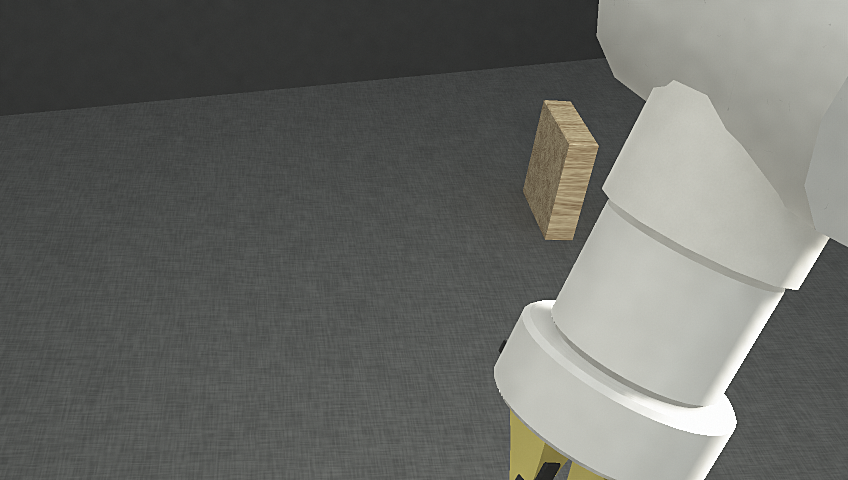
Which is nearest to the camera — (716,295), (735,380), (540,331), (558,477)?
(716,295)

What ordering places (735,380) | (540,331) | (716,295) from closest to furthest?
(716,295)
(540,331)
(735,380)

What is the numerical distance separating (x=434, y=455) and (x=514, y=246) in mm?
919

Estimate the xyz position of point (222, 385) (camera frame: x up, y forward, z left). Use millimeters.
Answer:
(-345, 2112, 478)

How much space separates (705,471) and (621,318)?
0.061 m

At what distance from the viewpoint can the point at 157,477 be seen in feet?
6.131

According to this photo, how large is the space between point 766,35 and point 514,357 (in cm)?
12.7

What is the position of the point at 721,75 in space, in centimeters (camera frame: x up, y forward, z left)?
(4.6, 24.7, -8.3)

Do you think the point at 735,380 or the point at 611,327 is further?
the point at 735,380

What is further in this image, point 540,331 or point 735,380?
point 735,380

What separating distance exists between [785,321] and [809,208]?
2.598 m

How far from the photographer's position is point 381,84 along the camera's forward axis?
11.842ft

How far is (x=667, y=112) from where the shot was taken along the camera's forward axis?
267 mm

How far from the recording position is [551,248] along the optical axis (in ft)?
9.146

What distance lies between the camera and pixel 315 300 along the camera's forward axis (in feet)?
7.939

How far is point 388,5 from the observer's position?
136.61 inches

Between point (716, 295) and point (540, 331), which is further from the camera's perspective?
point (540, 331)

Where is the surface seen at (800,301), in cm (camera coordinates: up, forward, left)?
(-18.9, 273.3, -115.6)

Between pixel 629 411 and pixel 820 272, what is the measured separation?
289.1 centimetres

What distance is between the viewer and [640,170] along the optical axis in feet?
0.891

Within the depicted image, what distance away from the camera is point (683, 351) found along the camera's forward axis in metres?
0.269

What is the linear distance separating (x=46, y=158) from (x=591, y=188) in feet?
5.959

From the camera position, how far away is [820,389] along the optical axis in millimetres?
2399
